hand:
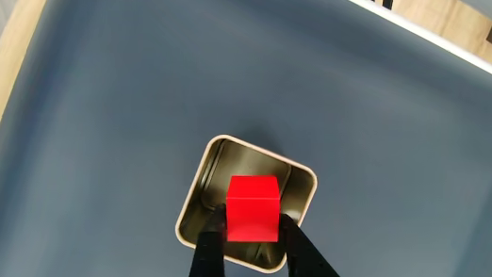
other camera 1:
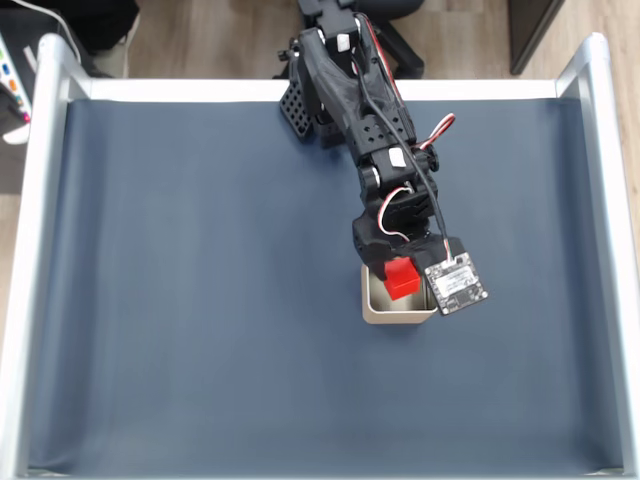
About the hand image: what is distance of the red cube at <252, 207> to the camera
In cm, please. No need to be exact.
Its depth is about 14 cm.
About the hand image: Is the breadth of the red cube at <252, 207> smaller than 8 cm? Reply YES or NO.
YES
